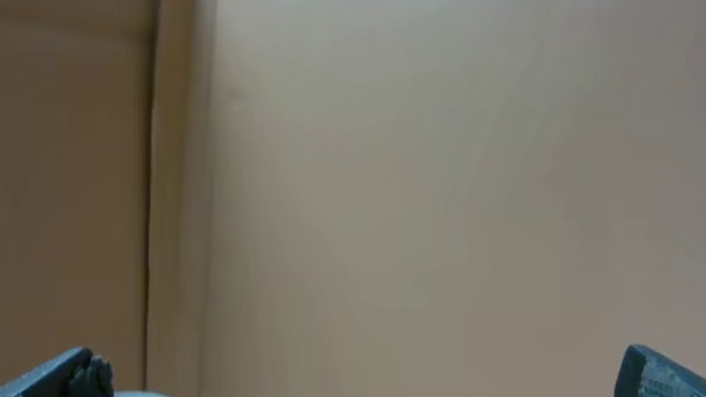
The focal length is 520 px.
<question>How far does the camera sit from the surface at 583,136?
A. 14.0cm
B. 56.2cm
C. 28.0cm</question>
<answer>B.</answer>
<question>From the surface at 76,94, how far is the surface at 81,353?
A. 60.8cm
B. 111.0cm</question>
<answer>A.</answer>
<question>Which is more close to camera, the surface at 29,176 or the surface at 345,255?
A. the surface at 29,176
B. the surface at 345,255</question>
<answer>A.</answer>
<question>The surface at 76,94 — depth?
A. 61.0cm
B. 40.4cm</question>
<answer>A.</answer>
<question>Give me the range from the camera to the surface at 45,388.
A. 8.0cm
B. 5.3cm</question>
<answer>A.</answer>
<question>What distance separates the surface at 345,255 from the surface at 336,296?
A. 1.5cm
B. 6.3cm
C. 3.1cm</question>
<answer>B.</answer>
